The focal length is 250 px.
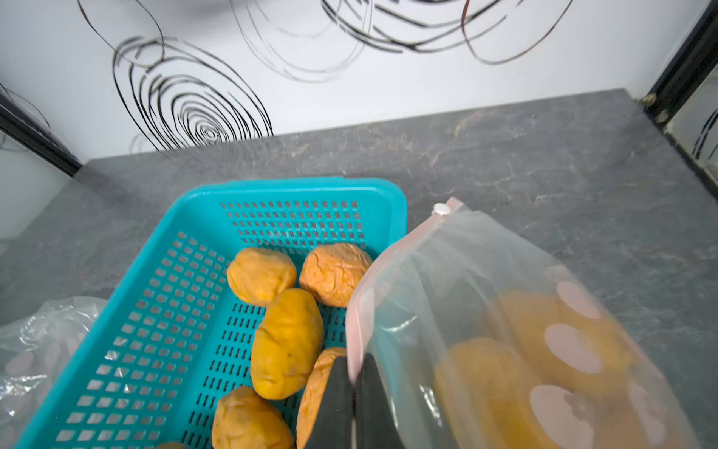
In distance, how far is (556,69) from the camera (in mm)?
367

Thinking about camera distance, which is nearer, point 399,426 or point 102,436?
point 399,426

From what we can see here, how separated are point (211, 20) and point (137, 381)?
0.444 metres

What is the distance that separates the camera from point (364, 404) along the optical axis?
0.069 m

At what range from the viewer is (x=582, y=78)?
37.1cm

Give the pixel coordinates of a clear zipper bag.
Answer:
[487,291]

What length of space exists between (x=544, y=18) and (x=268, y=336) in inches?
18.44

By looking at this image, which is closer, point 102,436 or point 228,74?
point 102,436

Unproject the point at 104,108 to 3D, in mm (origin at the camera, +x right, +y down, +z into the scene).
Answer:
(-535, -228, 517)

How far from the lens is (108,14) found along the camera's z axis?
1.252 ft

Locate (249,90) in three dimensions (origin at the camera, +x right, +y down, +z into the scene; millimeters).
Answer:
(-197, -225, 449)

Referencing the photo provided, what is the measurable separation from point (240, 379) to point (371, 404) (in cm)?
25.7

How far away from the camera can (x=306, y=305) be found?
23.8 cm

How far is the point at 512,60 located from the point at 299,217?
1.192ft

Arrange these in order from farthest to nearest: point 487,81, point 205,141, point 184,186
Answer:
point 205,141 → point 184,186 → point 487,81

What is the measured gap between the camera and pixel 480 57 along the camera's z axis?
36.4cm

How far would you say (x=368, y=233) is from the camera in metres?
0.266

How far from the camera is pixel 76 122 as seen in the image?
55.4cm
